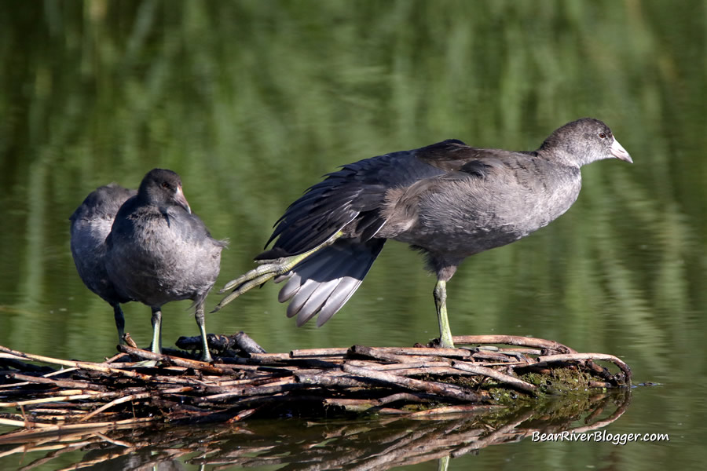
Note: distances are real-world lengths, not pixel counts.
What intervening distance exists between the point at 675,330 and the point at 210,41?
16962 mm

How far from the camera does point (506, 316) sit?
1315 centimetres

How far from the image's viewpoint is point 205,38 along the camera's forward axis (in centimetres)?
2898

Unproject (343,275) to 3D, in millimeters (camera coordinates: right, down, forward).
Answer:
(-55, 225, 11797)

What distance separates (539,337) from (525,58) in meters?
14.4

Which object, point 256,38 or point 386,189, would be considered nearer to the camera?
point 386,189

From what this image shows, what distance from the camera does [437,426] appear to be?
9.62 meters

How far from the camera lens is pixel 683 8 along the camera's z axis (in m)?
32.2

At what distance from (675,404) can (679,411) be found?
0.20 metres

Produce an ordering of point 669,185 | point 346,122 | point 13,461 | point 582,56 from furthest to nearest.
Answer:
point 582,56
point 346,122
point 669,185
point 13,461

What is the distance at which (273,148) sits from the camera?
71.2 feet

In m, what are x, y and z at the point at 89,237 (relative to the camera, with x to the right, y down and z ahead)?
(-1.44, 0.01, 11.54)

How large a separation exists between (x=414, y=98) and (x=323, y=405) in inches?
573

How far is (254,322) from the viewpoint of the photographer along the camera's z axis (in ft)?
42.3

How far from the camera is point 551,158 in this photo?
11641 millimetres

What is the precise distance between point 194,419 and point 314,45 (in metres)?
19.6

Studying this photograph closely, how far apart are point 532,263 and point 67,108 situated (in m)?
10.1

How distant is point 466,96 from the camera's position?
2428cm

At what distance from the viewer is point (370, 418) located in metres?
9.84

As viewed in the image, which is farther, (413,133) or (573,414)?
(413,133)

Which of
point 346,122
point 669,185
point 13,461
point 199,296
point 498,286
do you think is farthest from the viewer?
point 346,122

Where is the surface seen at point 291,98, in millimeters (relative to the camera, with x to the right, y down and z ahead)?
(-728, -1599, 24703)

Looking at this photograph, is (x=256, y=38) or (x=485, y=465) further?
(x=256, y=38)
